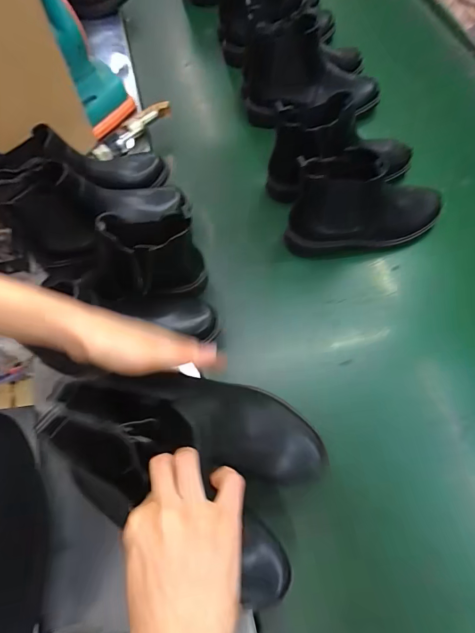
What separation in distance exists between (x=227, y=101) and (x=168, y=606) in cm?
89.5

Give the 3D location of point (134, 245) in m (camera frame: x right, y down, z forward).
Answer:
(-0.122, -0.084, 0.425)

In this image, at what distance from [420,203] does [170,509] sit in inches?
23.69

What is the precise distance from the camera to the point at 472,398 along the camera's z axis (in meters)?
0.843

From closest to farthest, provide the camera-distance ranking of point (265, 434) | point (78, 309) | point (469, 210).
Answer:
point (78, 309) < point (265, 434) < point (469, 210)

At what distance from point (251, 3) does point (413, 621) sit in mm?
1153

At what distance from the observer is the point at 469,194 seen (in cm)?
69.8

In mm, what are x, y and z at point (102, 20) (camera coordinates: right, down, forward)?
(-344, -751, 913)

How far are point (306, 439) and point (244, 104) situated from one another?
2.333ft

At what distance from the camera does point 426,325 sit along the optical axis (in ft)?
2.870

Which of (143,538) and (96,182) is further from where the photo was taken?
(96,182)

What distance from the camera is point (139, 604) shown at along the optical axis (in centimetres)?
20.7

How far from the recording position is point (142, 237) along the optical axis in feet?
1.406

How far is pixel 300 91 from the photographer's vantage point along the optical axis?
682 mm

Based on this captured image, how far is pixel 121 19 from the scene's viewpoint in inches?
37.30

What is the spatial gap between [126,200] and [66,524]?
18.12 inches

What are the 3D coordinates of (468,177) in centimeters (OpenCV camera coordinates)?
(44.0, -26.5, 68.7)

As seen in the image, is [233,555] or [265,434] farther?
[265,434]

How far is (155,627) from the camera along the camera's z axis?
19.9cm

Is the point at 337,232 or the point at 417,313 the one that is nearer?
the point at 337,232

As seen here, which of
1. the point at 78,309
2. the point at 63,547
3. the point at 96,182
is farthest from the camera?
the point at 96,182

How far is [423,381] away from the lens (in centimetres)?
89.2

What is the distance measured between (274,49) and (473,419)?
35.64 inches
